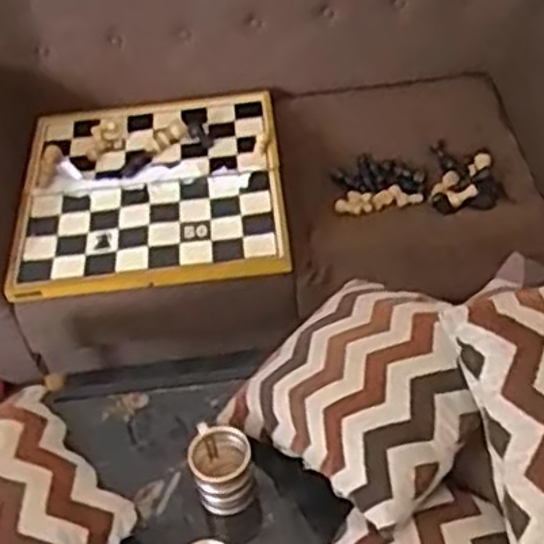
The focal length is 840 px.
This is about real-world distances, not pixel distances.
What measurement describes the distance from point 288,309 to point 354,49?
58.3 centimetres

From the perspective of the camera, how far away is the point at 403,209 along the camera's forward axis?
5.329 ft

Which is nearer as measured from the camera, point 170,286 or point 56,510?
point 56,510

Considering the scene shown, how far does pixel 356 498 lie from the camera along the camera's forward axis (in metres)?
0.916

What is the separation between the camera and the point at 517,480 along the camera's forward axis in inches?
33.36

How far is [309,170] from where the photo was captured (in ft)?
5.587

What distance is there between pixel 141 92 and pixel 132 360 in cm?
57.8

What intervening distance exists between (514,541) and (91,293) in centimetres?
86.8

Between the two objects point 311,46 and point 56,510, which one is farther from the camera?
point 311,46

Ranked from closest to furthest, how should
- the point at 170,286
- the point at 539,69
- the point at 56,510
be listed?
the point at 56,510 → the point at 170,286 → the point at 539,69

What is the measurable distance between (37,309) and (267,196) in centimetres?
46.1

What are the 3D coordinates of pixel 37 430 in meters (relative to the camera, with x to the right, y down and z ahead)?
(-0.290, 0.195, 1.047)

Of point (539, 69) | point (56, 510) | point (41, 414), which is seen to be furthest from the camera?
point (539, 69)

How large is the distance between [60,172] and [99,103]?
0.744 feet

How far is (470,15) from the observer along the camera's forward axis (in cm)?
165.3

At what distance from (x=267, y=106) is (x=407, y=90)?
0.297 metres

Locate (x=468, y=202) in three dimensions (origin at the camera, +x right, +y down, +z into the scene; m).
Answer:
(0.373, -0.132, 1.585)

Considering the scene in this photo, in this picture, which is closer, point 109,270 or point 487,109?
point 109,270

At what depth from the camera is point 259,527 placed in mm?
1100

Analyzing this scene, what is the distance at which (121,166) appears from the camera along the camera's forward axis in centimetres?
166.0

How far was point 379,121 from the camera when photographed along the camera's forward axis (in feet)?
5.691

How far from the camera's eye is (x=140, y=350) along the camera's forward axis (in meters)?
1.573

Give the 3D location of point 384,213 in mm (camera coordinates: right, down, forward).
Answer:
(220, -114, 1630)
